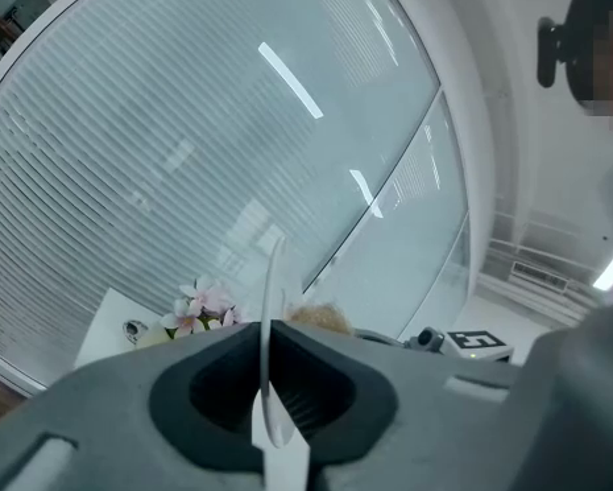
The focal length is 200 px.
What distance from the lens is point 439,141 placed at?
3.159 feet

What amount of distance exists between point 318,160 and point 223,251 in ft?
1.257

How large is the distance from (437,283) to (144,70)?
198.5 centimetres

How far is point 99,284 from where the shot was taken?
0.330m

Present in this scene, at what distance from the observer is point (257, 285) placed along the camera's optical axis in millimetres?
591

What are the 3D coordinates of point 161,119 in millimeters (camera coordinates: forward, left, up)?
(310, 308, 276)

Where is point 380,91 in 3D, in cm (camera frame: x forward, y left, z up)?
(62.6, -30.4, 56.7)

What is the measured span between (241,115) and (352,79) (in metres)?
0.420

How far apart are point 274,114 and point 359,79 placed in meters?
0.369

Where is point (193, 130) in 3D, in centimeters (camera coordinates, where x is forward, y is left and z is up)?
(35.8, 25.0, 26.3)

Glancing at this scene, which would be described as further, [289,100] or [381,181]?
[381,181]

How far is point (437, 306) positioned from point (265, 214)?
1.896 meters

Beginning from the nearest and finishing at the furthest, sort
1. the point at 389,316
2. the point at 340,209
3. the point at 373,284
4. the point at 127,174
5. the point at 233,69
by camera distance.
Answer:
the point at 127,174 < the point at 233,69 < the point at 340,209 < the point at 373,284 < the point at 389,316

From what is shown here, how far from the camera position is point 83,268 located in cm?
29.7

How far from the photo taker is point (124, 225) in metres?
0.336

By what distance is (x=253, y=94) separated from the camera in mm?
404

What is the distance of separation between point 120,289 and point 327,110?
2.542ft

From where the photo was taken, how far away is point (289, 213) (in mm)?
573

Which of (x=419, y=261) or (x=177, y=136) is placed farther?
(x=419, y=261)

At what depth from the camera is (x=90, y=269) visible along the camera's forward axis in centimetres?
30.9

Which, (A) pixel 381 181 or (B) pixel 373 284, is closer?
(A) pixel 381 181

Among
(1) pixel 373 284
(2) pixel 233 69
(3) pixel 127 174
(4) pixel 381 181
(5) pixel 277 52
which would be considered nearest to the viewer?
(3) pixel 127 174

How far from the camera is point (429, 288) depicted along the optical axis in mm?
1418
